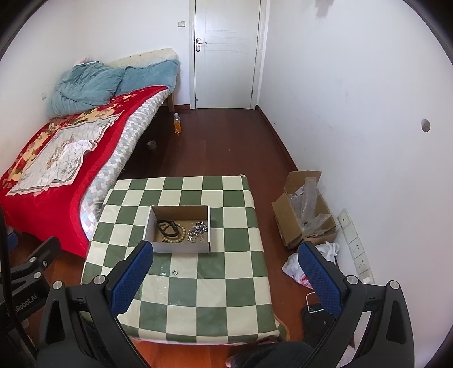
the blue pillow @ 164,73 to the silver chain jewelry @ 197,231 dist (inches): 78.0
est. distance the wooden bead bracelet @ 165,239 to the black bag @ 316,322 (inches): 33.9
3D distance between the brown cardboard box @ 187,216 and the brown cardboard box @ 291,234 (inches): 23.6
